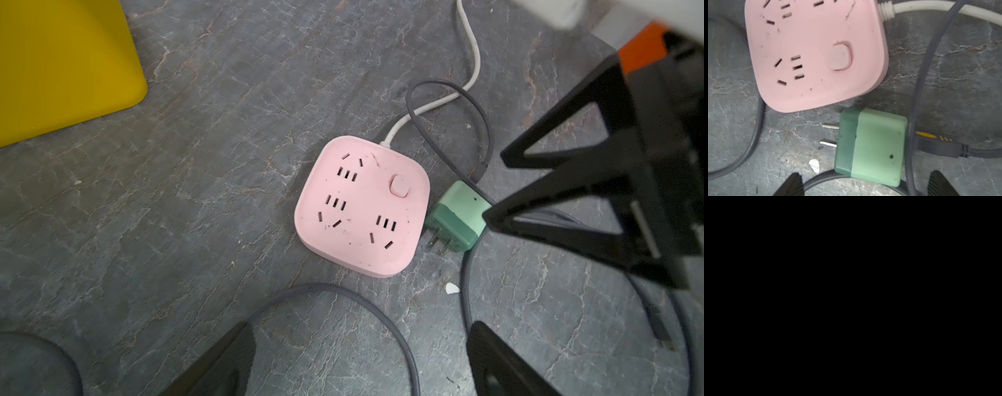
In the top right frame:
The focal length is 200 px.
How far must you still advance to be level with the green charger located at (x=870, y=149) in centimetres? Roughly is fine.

It's 3 cm.

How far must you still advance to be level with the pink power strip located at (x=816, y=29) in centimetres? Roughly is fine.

It's 7 cm.

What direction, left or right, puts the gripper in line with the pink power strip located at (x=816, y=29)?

For the pink power strip located at (x=816, y=29), it's left.

